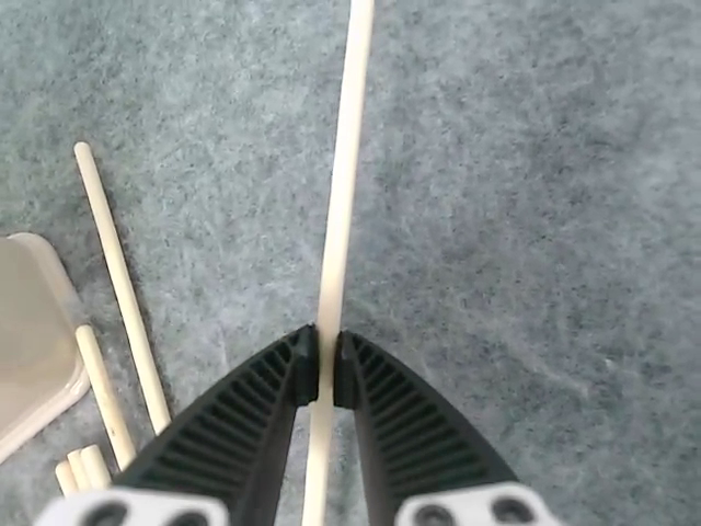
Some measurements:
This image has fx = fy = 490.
distance from camera to pixel (589, 159): 15 cm
pixel (200, 220) depth value: 18 cm
lens-to-pixel (330, 326) distance: 13 cm
farther from viewpoint pixel (330, 171) vs pixel (416, 483): pixel (330, 171)
pixel (61, 470) observed depth: 17 cm
pixel (200, 220)–pixel (589, 159) distance: 13 cm
